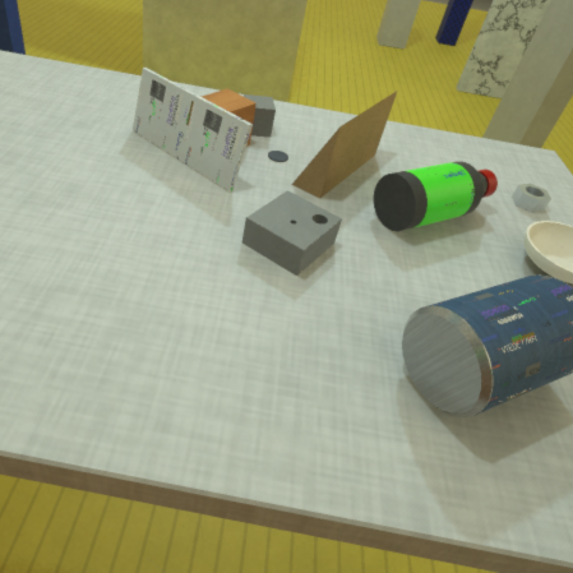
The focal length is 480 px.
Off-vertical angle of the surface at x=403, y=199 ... 0°
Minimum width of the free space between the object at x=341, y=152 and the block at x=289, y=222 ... 5.4 cm
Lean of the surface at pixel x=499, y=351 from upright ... 56°
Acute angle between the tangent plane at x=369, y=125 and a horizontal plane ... 90°
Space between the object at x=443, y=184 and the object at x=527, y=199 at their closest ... 5.2 cm
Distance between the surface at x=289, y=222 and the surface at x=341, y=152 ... 12.3 cm
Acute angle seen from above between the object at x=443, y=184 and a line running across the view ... 31°
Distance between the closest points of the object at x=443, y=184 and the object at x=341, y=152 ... 4.6 cm
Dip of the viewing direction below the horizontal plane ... 43°
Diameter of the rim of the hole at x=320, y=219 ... 1.5 cm
